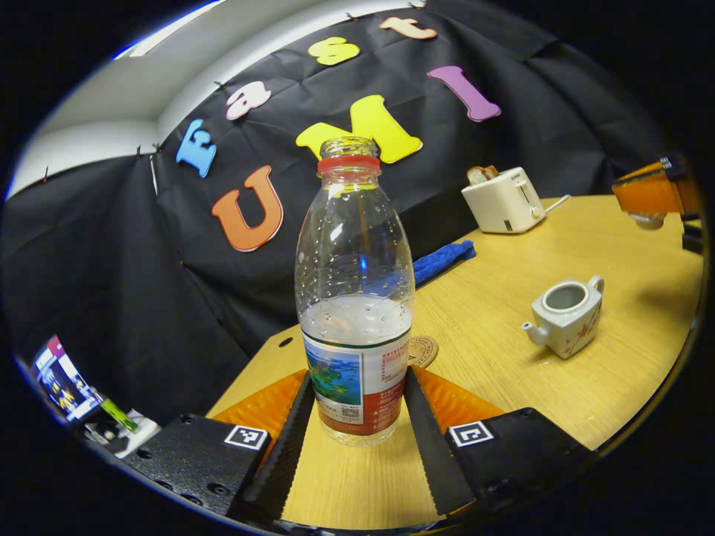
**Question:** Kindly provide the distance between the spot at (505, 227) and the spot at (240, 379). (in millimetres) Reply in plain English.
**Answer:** Estimated: 782 mm.

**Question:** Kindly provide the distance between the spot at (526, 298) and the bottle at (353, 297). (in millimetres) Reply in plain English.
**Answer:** Estimated: 275 mm.

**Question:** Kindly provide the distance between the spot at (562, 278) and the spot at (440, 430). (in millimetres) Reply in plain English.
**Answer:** Estimated: 314 mm.

